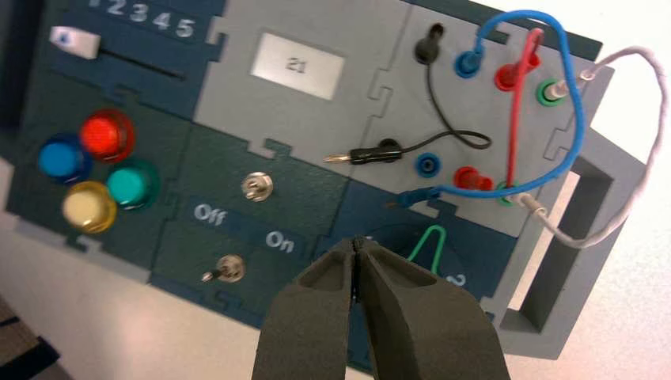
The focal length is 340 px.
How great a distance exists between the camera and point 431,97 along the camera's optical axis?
185mm

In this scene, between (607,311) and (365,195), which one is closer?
(365,195)

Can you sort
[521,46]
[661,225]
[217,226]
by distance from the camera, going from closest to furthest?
[521,46] → [217,226] → [661,225]

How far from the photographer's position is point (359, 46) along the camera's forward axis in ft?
0.61

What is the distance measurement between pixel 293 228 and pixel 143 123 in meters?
0.11

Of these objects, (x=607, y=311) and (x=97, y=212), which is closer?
(x=97, y=212)

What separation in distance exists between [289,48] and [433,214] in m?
0.12

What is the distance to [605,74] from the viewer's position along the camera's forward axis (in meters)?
0.18

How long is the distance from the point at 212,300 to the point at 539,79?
23.0cm

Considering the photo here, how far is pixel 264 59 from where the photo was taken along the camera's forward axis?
7.63 inches

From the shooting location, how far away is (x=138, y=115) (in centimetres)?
20.5

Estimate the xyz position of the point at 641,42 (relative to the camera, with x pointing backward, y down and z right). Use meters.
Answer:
(-0.246, -0.107, 0.226)

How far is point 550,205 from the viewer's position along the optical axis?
0.606 ft

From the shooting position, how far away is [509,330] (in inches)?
7.67

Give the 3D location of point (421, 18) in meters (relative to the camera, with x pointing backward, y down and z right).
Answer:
(-0.182, -0.092, 0.047)

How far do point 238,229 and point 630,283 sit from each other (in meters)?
0.31

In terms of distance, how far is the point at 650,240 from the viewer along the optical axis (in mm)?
262

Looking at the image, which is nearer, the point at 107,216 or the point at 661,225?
the point at 107,216

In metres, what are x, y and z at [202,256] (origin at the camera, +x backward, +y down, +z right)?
(-0.210, 0.043, -0.082)

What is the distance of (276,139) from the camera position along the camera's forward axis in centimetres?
19.8

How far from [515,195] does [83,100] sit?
0.26m

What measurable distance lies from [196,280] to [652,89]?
35.3 cm

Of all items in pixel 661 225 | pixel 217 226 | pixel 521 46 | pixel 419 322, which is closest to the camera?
pixel 419 322
